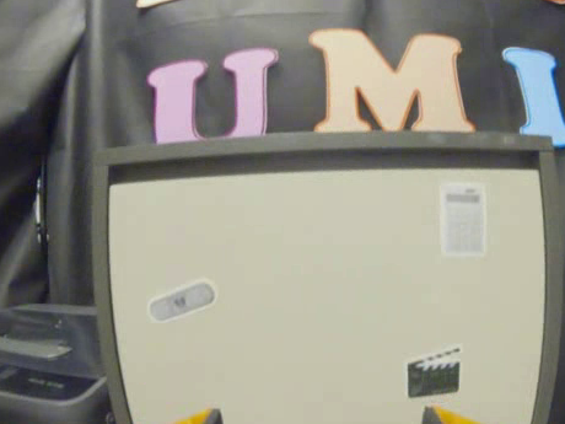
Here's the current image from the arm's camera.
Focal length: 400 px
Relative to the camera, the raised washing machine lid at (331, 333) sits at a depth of 23 centimeters.
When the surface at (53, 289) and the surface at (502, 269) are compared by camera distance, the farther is the surface at (53, 289).
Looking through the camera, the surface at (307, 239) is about 23 centimeters away.
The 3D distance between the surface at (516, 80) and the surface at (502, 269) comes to 48 centimeters.
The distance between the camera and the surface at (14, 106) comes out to 58 centimeters.
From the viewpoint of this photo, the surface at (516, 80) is 54 centimeters away.
